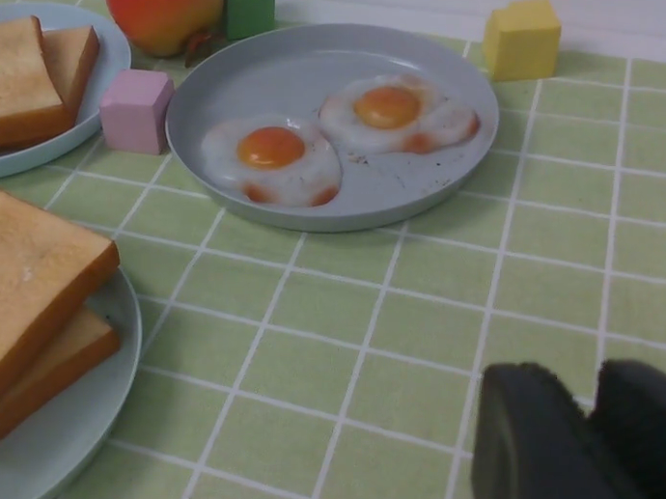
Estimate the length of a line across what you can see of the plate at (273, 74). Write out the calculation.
True size ≈ 18.6 cm
Edges: (166, 128), (497, 128)
Size in pixels = 497 − 166 = 331 px
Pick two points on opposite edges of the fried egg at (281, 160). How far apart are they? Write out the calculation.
True size ≈ 7.9 cm
Edges: (200, 153), (339, 165)
Size in pixels = √((339 − 200)² + (165 − 153)²) = 140 px
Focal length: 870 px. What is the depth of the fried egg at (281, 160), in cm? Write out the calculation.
Distance = focal length × true size / size in pixels = 870 × 7.9 / 140 = 49.1 cm
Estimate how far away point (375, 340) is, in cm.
39.8
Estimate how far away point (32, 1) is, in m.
0.67
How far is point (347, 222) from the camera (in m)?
0.44
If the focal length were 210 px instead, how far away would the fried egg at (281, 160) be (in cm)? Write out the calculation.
Distance = focal length × true size / size in pixels = 210 × 7.9 / 140 = 11.8 cm
